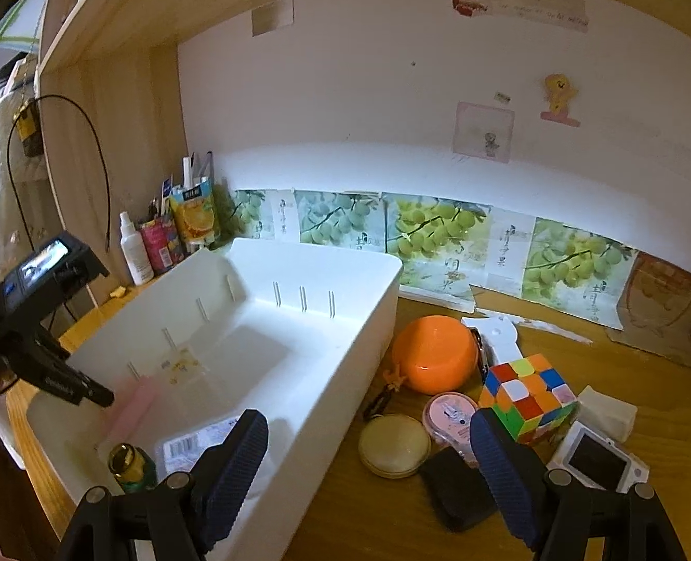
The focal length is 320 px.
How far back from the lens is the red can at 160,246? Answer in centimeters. 53 cm
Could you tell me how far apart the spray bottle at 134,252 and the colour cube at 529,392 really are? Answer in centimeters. 61 cm
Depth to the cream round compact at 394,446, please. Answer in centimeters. 21 cm
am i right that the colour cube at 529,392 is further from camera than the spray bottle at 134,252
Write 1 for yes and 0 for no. 0
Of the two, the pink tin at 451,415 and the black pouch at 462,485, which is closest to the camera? the black pouch
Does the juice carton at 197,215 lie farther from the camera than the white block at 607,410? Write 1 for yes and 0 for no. 1
